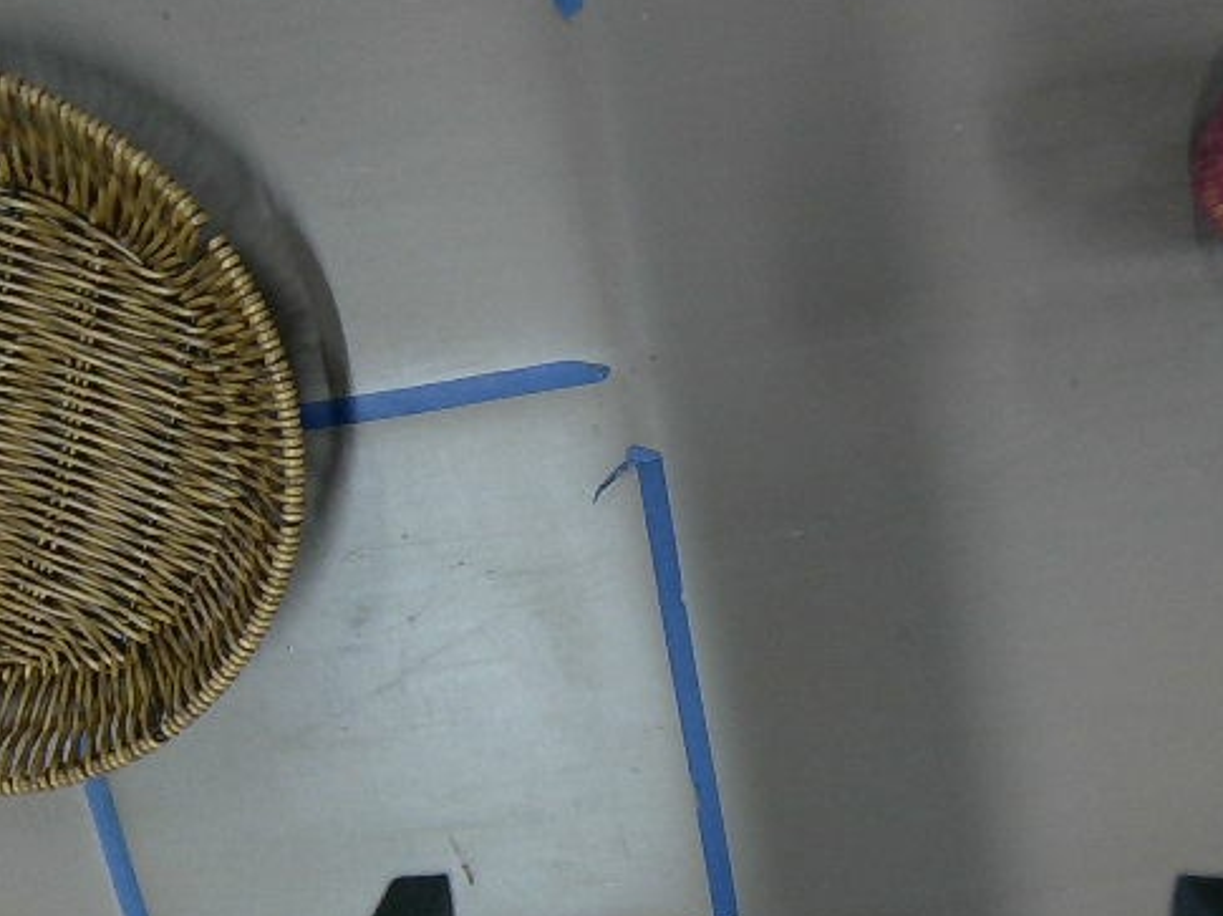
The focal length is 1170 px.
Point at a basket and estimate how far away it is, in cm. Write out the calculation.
Position in the image: (92, 430)
Edge pixels: (90, 119), (90, 775)
Apparent size = 775 - 119 = 656 px
Real size ≈ 22.2 cm
Distance from the camera = focal length · real size / apparent size = 1170 · 22.2 / 656 = 39.6 cm
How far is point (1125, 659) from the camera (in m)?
0.455
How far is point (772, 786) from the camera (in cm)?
46.3
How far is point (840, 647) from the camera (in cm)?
45.0
